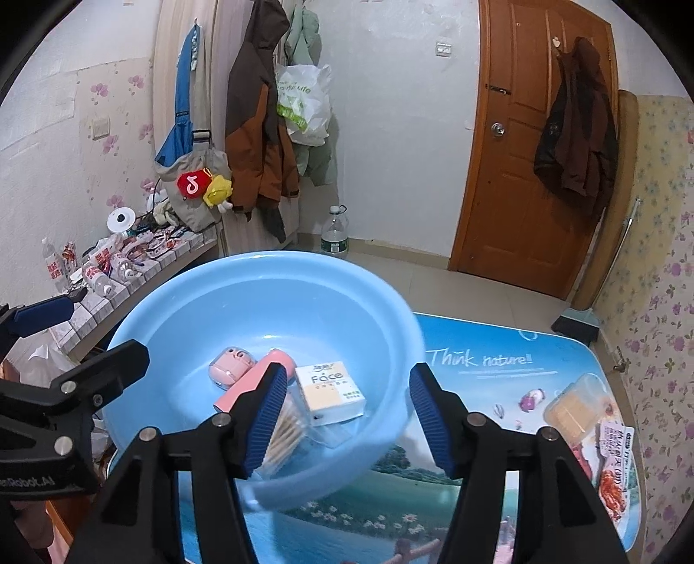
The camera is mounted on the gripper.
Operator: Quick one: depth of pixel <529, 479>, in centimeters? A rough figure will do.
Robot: 5 cm
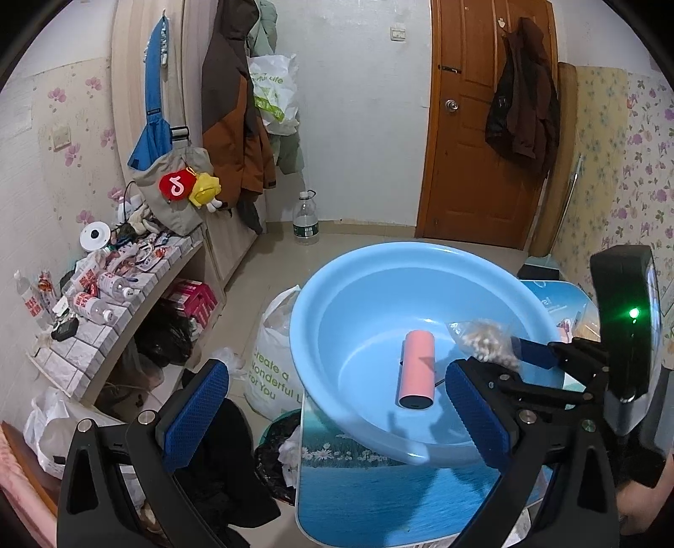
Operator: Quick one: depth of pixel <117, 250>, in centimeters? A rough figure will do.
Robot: 67 cm
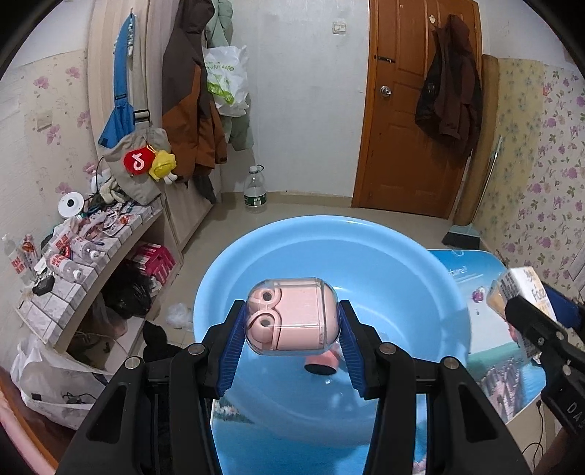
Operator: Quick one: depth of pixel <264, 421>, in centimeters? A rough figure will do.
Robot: 10 cm
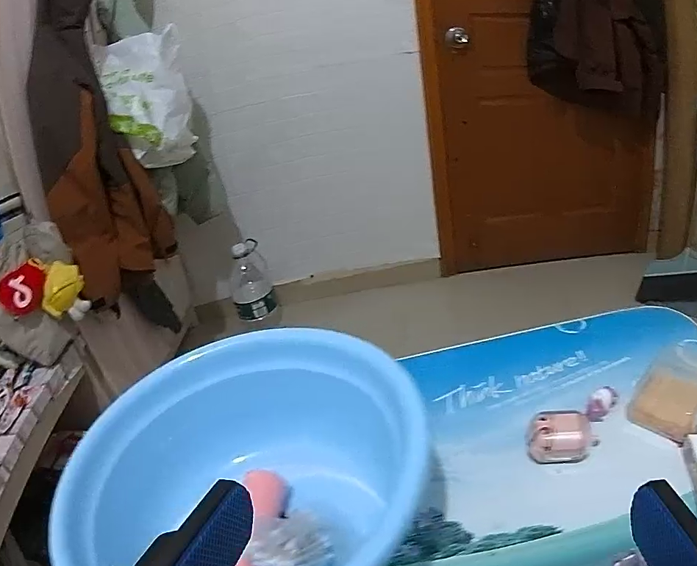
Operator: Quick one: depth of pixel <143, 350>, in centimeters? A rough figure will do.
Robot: 130 cm
